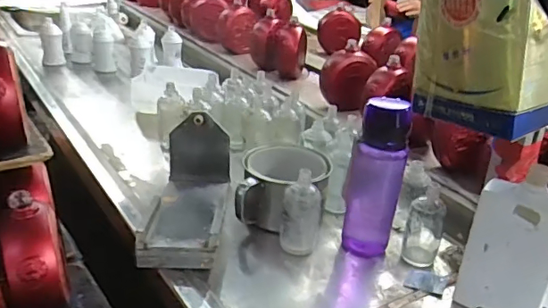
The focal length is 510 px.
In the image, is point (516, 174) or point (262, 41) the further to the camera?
point (262, 41)

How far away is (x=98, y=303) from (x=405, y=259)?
0.43 metres

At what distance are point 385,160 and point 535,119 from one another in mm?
232

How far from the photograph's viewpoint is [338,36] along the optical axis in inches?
63.00

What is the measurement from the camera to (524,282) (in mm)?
580

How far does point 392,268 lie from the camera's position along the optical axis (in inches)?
28.66

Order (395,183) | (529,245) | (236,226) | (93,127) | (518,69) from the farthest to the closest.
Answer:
(93,127) > (236,226) > (395,183) > (529,245) > (518,69)

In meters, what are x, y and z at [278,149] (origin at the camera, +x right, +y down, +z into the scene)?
(0.009, -0.006, 0.799)

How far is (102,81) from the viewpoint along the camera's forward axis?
1.41 metres

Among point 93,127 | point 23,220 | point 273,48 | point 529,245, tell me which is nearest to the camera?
point 529,245

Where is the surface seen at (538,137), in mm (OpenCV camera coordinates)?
(329, -22, 608)

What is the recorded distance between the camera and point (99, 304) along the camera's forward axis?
0.67 metres

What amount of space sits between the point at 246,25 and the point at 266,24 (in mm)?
156

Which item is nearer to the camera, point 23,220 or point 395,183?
point 23,220

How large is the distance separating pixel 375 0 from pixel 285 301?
5.643 ft

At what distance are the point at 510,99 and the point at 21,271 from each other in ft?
1.82

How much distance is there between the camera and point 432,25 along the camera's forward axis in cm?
50.8

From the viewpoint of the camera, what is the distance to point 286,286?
67.9 cm

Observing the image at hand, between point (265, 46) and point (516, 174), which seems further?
point (265, 46)

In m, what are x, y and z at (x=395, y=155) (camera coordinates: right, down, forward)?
(0.165, 0.002, 0.677)

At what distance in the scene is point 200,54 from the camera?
154.5cm

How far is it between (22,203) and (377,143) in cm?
44.0

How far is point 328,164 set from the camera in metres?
0.80
